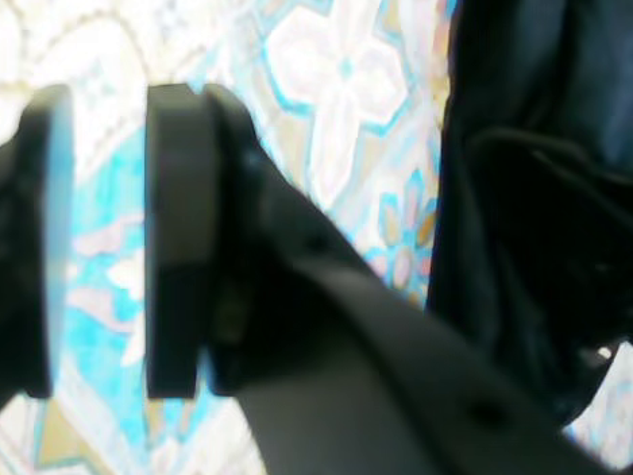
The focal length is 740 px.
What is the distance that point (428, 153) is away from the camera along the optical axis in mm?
303

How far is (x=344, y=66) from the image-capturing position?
9.57 inches

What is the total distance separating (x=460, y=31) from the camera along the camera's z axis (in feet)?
0.998

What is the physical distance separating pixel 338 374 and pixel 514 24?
0.256 metres

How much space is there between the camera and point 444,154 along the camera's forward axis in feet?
1.029

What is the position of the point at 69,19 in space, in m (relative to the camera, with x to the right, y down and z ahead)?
(-0.053, -0.048, 0.150)

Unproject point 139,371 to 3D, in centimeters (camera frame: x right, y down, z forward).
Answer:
(-4.5, 3.5, 18.6)

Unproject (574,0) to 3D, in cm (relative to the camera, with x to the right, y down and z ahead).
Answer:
(10.5, -10.1, 33.7)

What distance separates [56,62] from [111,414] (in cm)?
8.8

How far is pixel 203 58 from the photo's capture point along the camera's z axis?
18.7 centimetres

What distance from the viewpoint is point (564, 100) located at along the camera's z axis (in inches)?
13.53

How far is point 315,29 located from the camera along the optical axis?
22.6cm

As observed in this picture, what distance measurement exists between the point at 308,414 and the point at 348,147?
6.89 inches

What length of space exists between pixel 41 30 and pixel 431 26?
0.583 ft

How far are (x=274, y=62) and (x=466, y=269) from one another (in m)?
0.145

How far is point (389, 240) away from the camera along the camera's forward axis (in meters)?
0.287

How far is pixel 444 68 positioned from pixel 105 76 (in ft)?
0.566

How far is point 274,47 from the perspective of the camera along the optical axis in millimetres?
211
